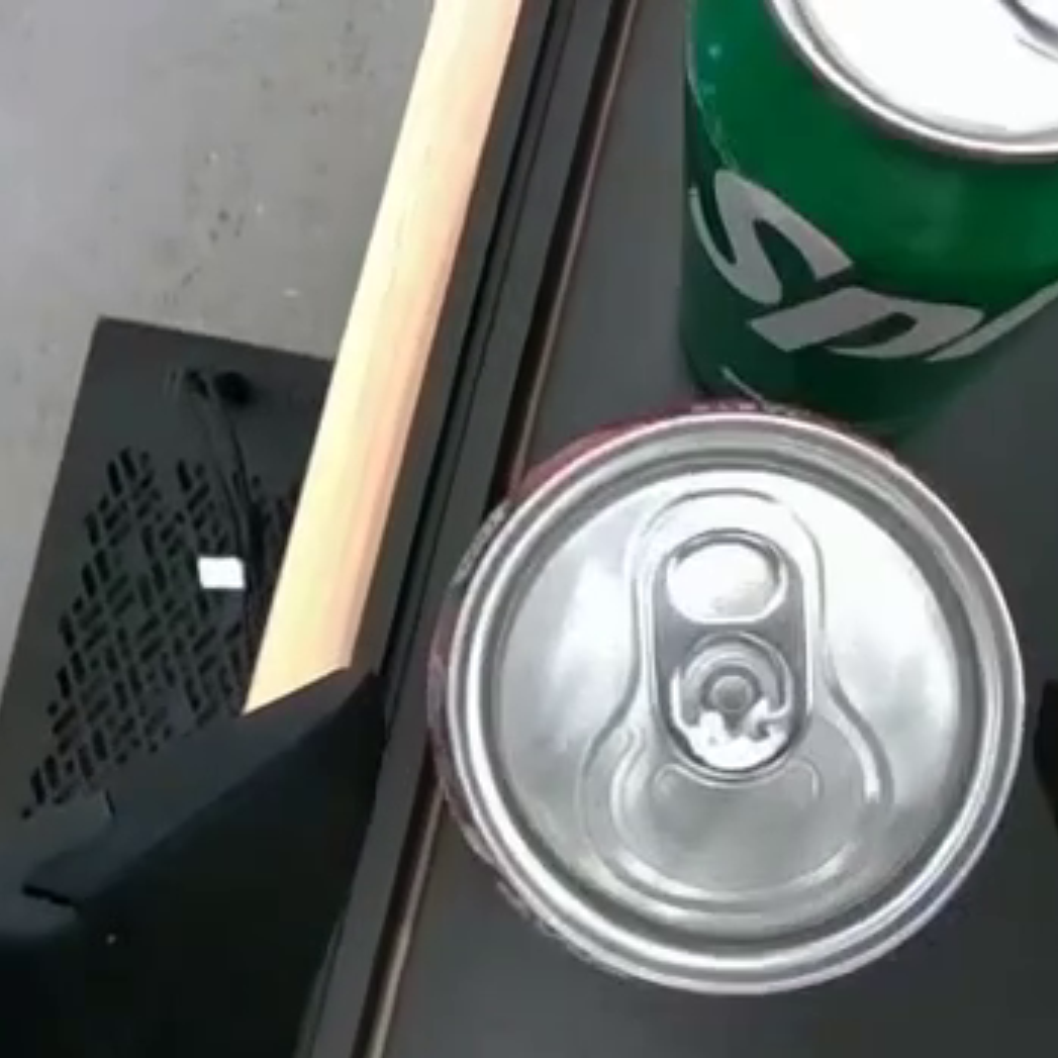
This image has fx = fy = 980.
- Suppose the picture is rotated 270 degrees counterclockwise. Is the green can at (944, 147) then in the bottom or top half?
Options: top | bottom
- bottom
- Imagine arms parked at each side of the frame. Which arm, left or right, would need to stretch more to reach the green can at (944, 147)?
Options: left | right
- left
